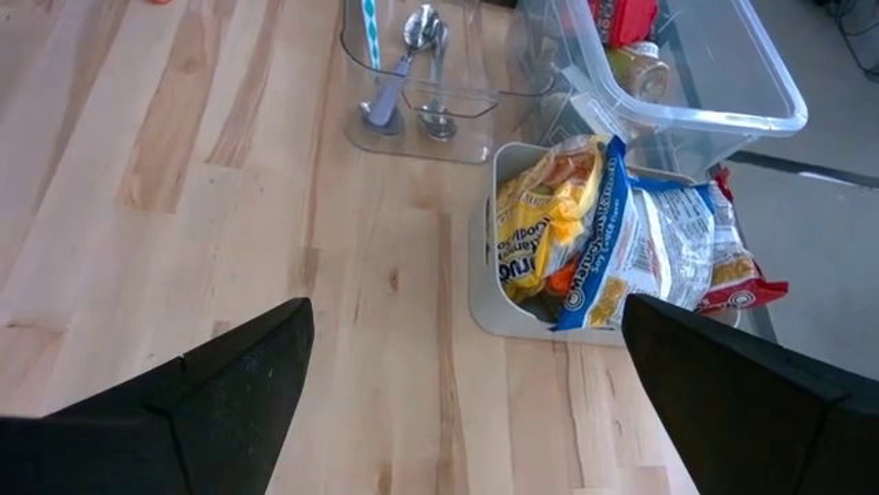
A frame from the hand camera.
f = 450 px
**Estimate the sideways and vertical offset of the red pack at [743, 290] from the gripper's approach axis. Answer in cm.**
Right by 21 cm; down by 9 cm

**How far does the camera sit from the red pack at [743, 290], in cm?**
Approximately 32 cm

